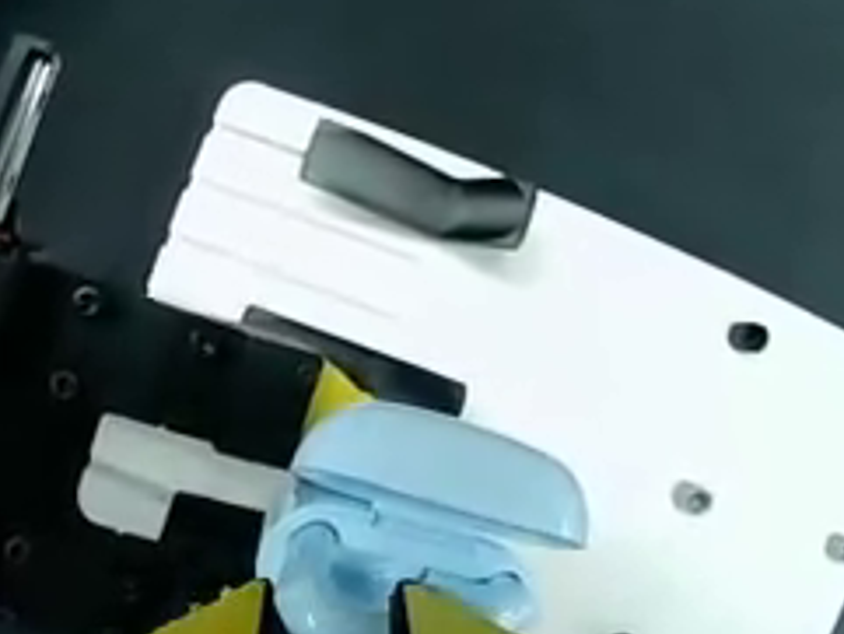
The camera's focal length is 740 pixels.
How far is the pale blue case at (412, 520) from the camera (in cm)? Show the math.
Physical size: about 5.0 cm
Endpoints: (255, 566), (568, 475)
Size in pixels = sqrt((568 - 255)^2 + (566 - 475)^2) = 326 px
Distance from the camera = focal length * physical size / size in pixels = 740 * 5.0 / 326 = 11.3 cm
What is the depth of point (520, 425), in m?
0.24
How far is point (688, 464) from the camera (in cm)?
23.6
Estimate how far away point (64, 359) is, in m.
0.11
